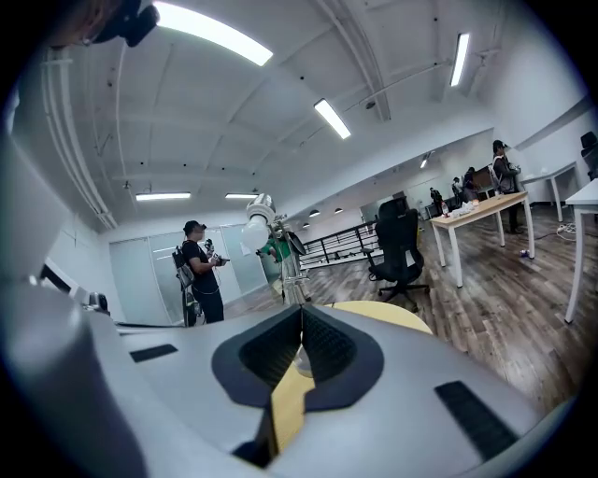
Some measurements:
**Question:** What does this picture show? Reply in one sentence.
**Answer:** A fisheye view past a grey gripper with dark jaws shows a large white room with people standing around, a black office chair, and tables on a wood-look floor.

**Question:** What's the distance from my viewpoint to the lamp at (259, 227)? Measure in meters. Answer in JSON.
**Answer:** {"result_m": 0.24}

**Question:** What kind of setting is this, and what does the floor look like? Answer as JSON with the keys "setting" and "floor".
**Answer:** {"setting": "indoor open workspace", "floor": "brown wood-look planks"}

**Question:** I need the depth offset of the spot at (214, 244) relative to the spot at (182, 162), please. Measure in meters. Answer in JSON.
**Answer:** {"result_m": 1.34}

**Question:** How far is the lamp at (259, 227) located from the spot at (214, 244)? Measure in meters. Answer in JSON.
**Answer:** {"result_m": 4.59}

